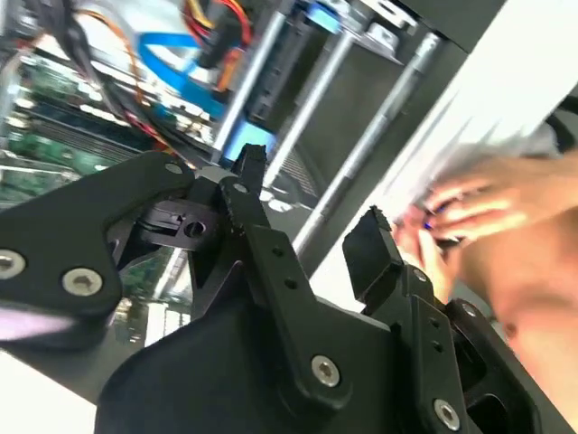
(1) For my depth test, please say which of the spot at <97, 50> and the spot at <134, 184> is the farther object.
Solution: the spot at <97, 50>
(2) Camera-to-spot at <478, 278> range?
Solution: 27.3 inches
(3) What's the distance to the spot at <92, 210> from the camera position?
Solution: 3.0 inches
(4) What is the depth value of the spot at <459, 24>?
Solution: 7.5 inches
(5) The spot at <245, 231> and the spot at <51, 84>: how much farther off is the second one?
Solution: 8.4 inches
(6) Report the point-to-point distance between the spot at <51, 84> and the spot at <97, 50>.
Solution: 1.9 inches
